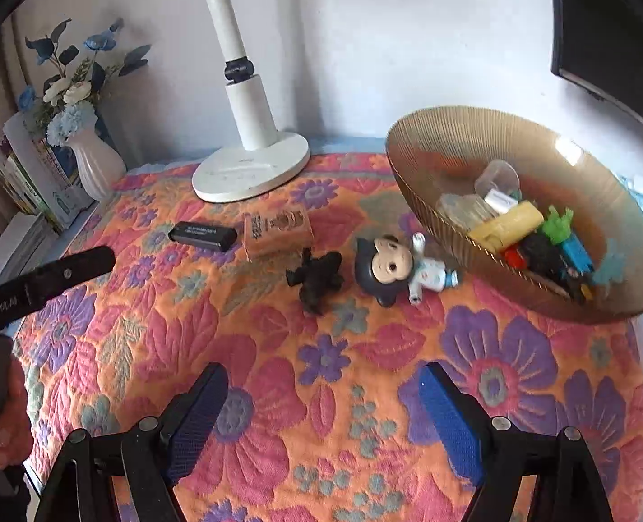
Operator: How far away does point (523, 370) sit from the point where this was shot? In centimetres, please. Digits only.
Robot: 13.3
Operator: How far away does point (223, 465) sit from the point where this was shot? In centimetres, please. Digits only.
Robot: 12.3
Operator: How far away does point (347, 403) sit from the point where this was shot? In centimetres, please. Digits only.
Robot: 14.3
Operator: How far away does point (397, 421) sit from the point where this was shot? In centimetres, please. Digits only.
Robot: 13.1
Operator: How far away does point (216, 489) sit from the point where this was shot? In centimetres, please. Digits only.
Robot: 11.2
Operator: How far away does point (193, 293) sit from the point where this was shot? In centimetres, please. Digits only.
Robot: 21.4
